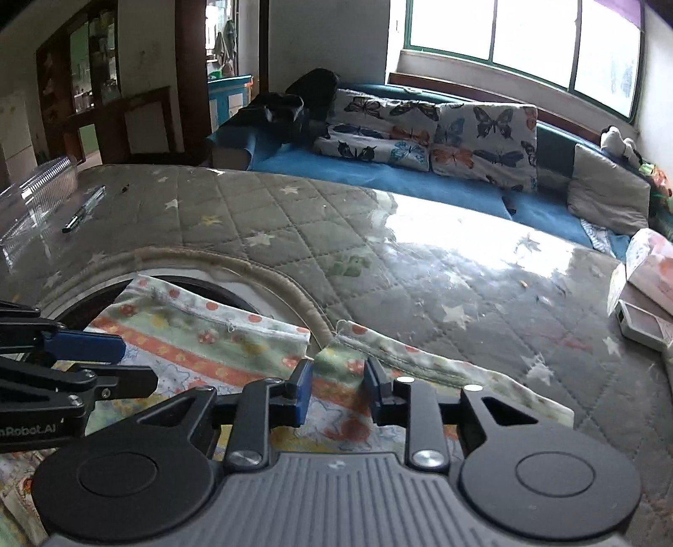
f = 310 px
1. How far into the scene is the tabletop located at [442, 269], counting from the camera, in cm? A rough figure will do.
The camera is 26cm from the tabletop located at [442, 269].
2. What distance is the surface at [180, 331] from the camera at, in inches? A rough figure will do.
I'd estimate 8in.
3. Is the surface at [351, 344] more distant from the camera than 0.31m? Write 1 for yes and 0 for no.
0
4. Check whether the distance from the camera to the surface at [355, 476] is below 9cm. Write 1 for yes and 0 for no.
1
